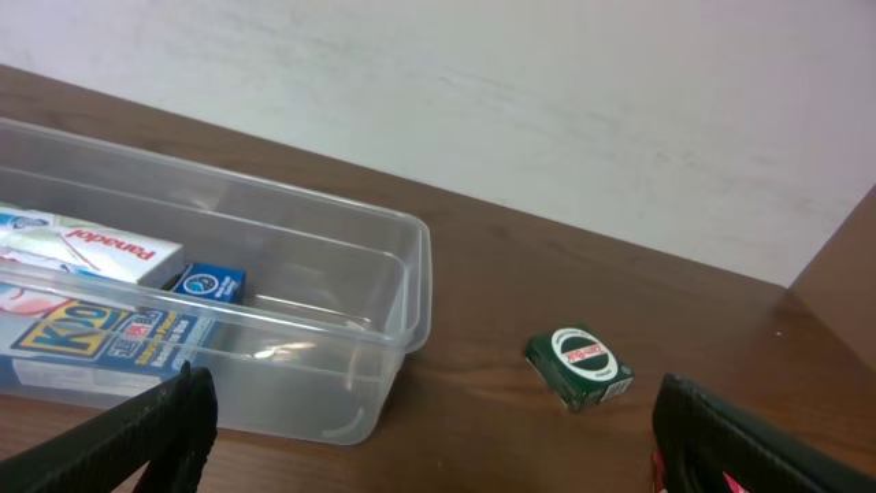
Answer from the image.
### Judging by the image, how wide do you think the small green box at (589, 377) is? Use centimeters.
6.2 centimeters

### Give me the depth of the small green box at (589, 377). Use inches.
13.1 inches

